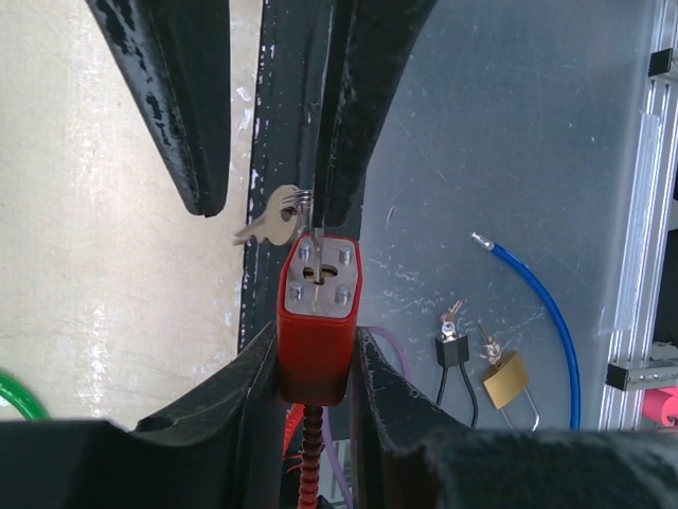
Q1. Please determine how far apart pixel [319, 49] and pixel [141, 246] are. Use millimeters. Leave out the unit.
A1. 237

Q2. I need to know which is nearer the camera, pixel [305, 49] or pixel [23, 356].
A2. pixel [23, 356]

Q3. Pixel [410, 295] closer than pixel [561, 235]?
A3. Yes

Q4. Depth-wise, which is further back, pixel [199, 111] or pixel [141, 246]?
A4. pixel [141, 246]

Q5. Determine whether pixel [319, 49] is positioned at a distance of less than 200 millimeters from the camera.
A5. No

